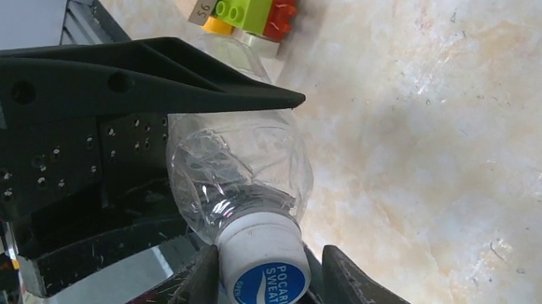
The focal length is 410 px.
**Turn the image a quarter turn counterclockwise. Which of the white cap at (263, 264) or the bottle at (236, 155) would then be further right?
(a) the white cap (b) the bottle**
(a) the white cap

**When a scanner sweeps this picture from top to bottom, does it reach the bottle at (236, 155) earlier than the white cap at (263, 264)?
(a) yes (b) no**
(a) yes

